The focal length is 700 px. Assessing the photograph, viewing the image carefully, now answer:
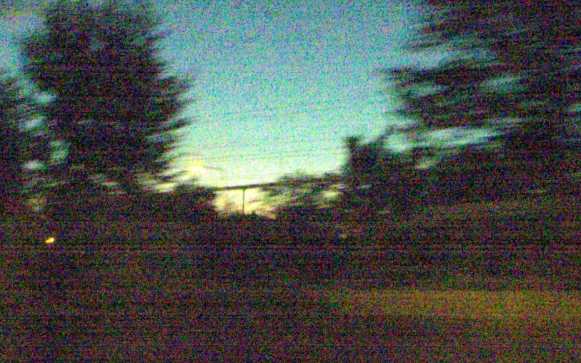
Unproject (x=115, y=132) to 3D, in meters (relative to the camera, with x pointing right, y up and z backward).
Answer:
(-5.12, 1.38, -20.29)

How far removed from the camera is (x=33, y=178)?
23.5 m

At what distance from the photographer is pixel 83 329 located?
6.08 metres

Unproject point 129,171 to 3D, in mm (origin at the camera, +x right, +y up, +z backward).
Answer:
(-4965, 287, -21291)

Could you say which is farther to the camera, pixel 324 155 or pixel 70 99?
pixel 324 155

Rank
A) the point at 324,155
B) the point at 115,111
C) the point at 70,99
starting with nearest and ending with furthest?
the point at 115,111 → the point at 70,99 → the point at 324,155

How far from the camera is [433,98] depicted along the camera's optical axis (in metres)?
16.2

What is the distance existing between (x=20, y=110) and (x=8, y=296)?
20.2 m

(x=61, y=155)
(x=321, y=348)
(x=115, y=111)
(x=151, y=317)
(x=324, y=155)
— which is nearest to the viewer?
(x=321, y=348)

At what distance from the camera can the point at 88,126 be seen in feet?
75.2

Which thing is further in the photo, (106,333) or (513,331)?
(106,333)

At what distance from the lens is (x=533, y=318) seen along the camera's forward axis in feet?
15.2

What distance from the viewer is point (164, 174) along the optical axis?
22023 millimetres

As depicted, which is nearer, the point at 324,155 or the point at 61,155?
the point at 61,155

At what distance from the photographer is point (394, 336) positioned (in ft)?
16.0

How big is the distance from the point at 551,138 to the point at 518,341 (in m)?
11.9

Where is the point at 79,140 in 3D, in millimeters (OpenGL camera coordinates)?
(-6174, 1152, -20226)

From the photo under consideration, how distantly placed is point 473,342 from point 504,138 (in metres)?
11.2

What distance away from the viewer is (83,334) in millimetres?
6060

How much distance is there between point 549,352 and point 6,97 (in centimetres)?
2366

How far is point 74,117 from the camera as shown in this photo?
809 inches

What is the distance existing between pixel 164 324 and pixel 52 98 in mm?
18402

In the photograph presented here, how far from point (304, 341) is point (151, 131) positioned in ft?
53.8
